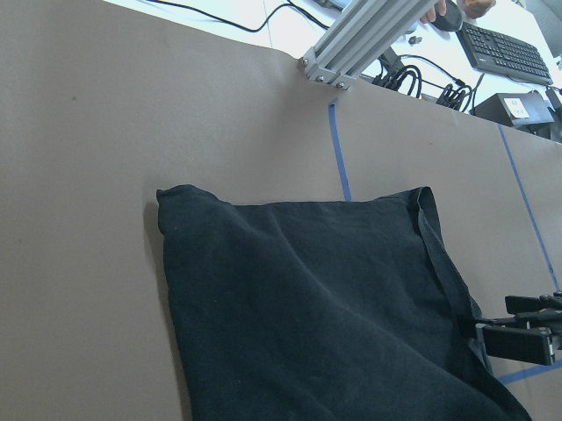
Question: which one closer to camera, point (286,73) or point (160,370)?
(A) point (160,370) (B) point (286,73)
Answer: A

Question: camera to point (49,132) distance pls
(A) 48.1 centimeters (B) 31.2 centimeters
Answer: B

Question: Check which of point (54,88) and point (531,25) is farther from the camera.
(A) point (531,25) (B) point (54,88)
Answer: A

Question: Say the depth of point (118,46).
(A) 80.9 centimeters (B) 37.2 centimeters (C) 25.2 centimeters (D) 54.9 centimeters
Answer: B

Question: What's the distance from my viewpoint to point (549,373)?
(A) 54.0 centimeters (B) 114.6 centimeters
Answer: A

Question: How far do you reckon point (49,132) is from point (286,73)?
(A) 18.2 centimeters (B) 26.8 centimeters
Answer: B

